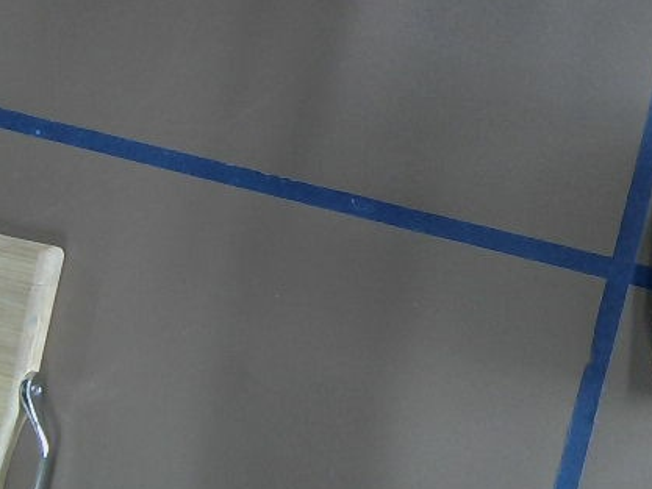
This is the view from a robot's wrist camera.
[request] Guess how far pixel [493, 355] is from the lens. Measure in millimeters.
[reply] Around 337 mm.
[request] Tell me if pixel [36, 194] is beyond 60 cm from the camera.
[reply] No.
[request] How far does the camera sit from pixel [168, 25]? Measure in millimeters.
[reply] It's roughly 357 mm from the lens.
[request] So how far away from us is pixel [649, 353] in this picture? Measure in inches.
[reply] Maybe 13 in.
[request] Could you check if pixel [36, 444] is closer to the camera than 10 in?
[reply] No.
